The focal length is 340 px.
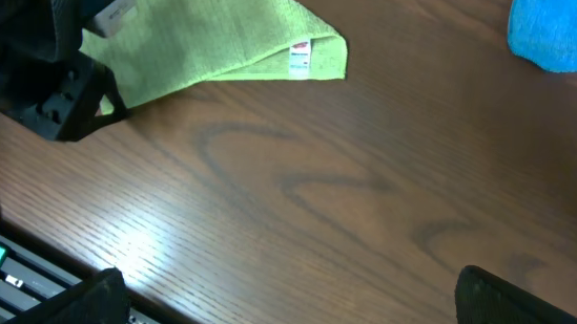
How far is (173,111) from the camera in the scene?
0.35m

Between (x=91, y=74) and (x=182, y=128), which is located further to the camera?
(x=182, y=128)

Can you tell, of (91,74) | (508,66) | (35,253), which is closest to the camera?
(91,74)

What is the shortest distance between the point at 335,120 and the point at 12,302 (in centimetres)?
34.5

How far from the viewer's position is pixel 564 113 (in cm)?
34.5

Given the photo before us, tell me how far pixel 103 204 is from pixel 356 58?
29.4cm

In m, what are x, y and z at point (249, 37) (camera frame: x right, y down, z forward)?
(-0.040, -0.129, 0.353)

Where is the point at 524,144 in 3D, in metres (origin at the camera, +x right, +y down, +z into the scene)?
(0.236, -0.018, 0.340)

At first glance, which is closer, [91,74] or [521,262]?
[91,74]

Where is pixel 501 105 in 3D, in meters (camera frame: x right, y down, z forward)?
(0.216, -0.058, 0.346)

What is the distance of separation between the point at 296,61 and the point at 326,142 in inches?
3.49

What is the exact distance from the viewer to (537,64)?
13.47 inches

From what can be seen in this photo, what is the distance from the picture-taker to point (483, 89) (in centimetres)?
34.9

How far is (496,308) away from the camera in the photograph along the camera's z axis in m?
0.08

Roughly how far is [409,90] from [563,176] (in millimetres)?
173

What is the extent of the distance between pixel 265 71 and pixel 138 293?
0.25 m

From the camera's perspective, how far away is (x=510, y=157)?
1.110 feet

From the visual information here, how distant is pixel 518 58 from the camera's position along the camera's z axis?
0.35 meters

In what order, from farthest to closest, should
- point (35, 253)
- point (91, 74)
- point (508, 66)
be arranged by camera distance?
point (508, 66), point (35, 253), point (91, 74)

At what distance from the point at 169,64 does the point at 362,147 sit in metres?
0.21

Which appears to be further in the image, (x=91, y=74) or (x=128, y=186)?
(x=128, y=186)

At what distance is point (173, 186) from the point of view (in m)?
0.34

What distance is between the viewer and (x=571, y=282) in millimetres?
320
